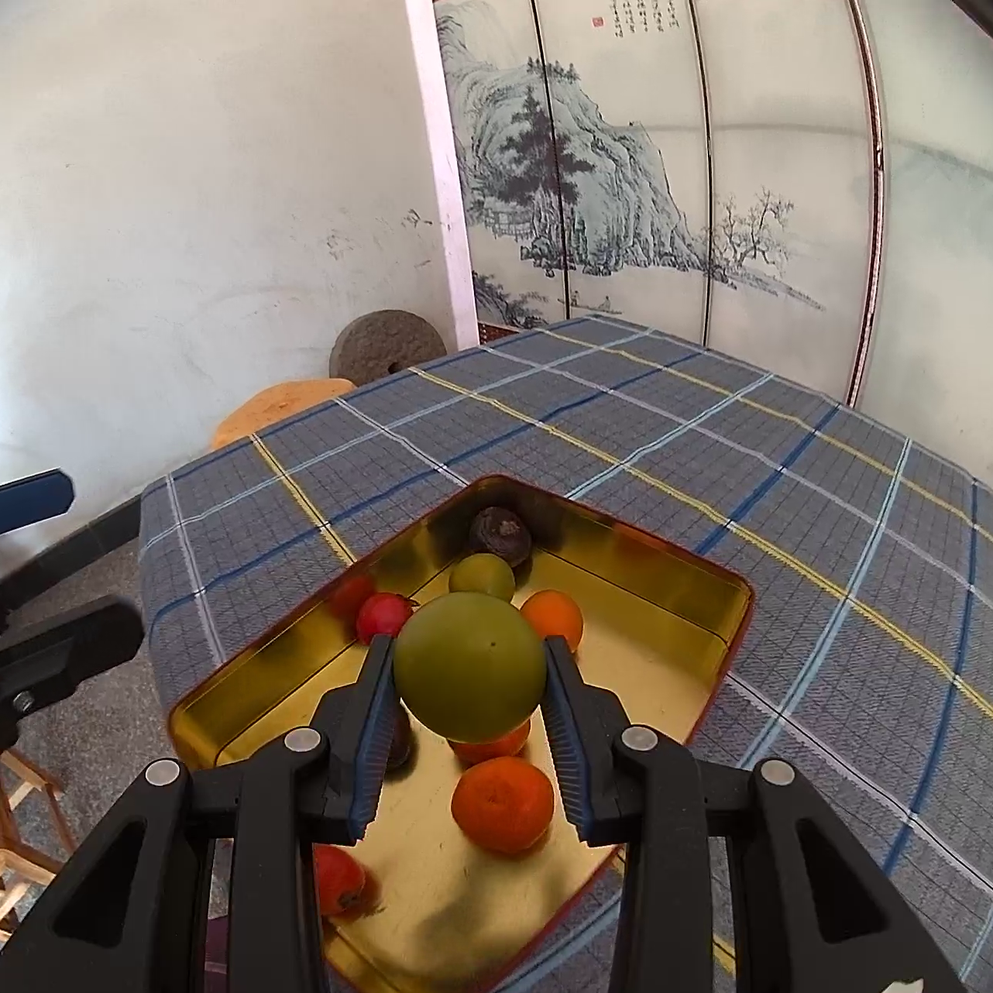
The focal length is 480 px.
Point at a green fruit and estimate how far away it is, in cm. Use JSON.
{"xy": [467, 658], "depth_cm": 10.1}
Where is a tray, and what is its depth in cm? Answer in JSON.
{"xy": [458, 914], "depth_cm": 14.6}
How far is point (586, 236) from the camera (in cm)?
118.8
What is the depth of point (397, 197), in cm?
144.9
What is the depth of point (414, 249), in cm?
160.3
